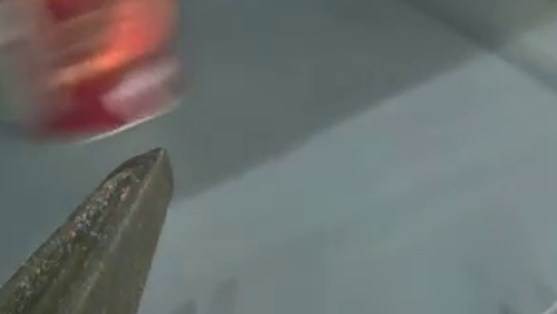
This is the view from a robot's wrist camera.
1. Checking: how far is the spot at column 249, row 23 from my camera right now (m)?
0.320 m from the camera.
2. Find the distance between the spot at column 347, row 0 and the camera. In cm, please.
About 33.2 cm from the camera.
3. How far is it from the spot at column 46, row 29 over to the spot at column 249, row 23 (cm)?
The distance is about 10.8 cm.
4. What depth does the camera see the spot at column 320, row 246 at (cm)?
That's 21.9 cm.
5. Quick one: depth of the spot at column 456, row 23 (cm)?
Somewhere near 31.3 cm.
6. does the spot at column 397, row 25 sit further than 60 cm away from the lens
Nope
